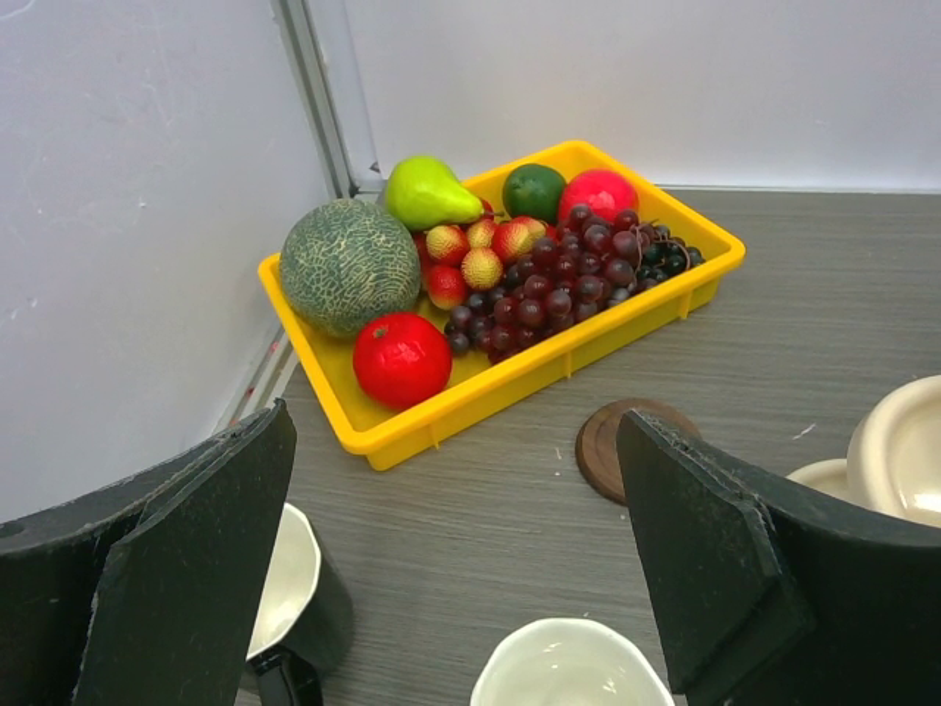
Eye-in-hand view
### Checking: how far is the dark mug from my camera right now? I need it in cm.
approx. 28.1 centimeters

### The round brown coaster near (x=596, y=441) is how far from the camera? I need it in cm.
approx. 42.7 centimeters

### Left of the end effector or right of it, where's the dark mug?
left

